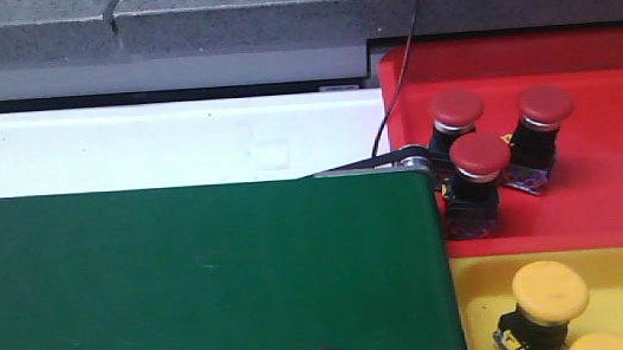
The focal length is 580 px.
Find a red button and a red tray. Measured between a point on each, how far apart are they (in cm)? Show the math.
Red button: at (454, 107), depth ≈ 41.1 cm
Red tray: at (620, 188), depth ≈ 44.8 cm
Difference in the image plane ≈ 14.5 cm
Depth difference = 44.8 − 41.1 = 3.7 cm
Straight-line distance = √(difference in the image plane² + depth difference²) = √(14.5² + 3.7²) = 15.0 cm
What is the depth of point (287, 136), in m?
0.529
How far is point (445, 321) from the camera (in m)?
0.309
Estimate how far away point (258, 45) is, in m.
0.520
